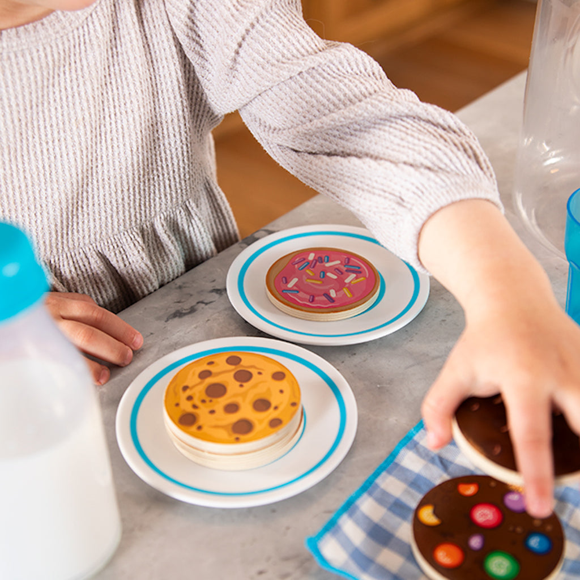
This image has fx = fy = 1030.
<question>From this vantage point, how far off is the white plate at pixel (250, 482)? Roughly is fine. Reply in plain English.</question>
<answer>Around 51 centimetres.</answer>
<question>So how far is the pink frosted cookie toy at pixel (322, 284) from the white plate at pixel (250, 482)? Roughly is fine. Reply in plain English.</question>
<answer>I get 17 centimetres.</answer>
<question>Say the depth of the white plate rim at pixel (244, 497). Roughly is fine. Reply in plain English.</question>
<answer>It's about 50 centimetres away.</answer>
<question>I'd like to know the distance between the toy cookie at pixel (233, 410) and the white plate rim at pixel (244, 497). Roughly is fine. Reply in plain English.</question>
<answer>About 4 centimetres, straight-line.</answer>
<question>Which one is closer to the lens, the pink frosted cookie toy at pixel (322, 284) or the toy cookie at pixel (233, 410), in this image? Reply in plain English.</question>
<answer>The toy cookie, it seems.</answer>
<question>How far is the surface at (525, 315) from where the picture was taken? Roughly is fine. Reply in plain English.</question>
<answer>About 47 centimetres from the camera.</answer>
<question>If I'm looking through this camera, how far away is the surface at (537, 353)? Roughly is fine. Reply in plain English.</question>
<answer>46 centimetres or so.</answer>
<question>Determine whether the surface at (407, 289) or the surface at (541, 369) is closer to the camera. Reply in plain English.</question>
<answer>That would be the surface at (541, 369).</answer>
